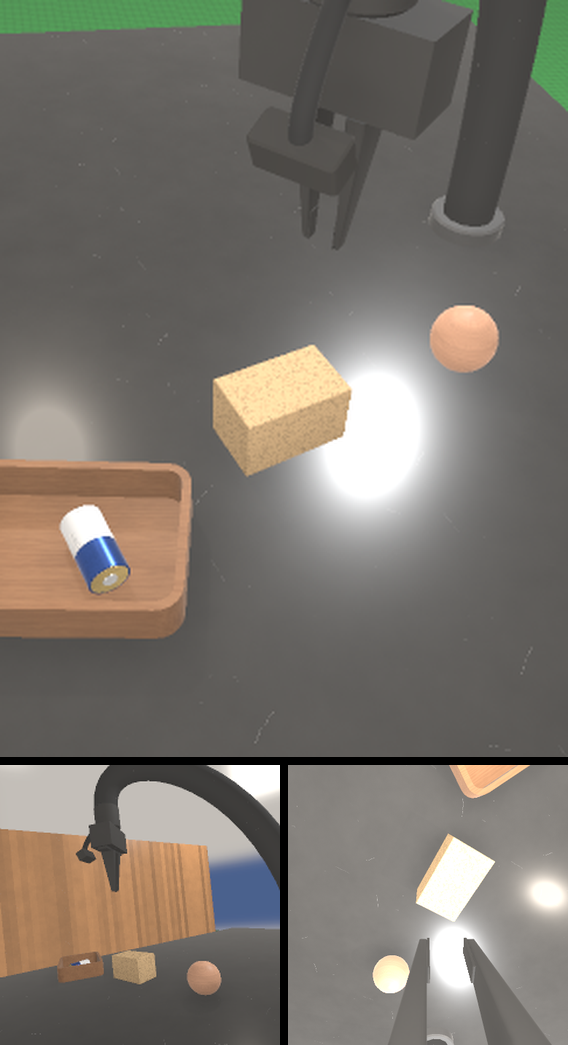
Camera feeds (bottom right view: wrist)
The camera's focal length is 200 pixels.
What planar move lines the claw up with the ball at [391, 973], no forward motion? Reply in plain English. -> For the TCP to aim directly at the ball at [391, 973], the required in-plane correction is 7 centimetres to the left and 18 centimetres down.
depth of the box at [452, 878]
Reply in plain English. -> Measured from the camera, the box at [452, 878] is 27 centimetres away.
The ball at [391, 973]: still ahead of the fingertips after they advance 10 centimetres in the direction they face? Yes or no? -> yes
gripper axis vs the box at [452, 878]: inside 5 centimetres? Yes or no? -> yes
